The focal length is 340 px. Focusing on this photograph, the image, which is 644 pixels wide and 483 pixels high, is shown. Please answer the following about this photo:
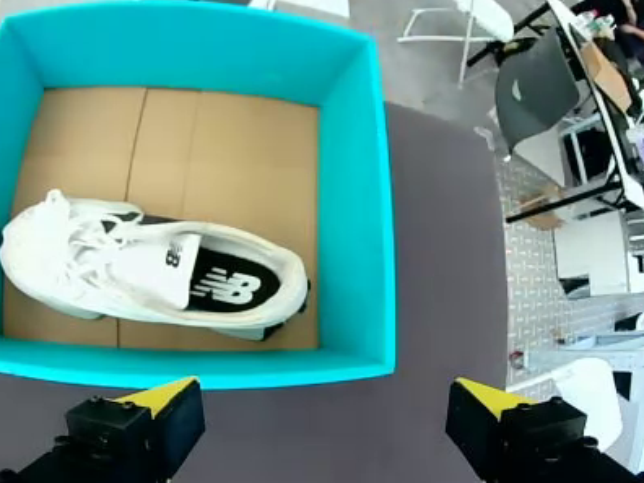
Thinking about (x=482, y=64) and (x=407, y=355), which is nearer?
(x=407, y=355)

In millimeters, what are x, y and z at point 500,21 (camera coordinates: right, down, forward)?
(919, -1169, 1347)

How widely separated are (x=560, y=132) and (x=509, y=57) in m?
1.518

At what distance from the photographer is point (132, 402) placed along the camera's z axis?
78 millimetres

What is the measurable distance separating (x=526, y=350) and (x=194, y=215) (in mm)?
1647

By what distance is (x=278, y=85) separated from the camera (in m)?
0.358

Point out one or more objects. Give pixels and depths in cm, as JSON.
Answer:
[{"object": "white shoe", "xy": [150, 269], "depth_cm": 22.1}]

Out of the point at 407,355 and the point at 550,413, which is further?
the point at 407,355

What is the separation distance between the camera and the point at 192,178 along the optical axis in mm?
337

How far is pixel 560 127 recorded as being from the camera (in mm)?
2145

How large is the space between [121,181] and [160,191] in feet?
0.150

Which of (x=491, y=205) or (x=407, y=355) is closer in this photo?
(x=407, y=355)

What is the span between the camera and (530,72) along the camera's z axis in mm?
939

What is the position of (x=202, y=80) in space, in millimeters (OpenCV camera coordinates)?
(-133, -181, 336)

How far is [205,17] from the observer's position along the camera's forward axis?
0.243 meters

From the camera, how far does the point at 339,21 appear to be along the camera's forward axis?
1.502 metres

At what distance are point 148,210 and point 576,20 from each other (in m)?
2.028

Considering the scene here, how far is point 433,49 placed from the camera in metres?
1.724
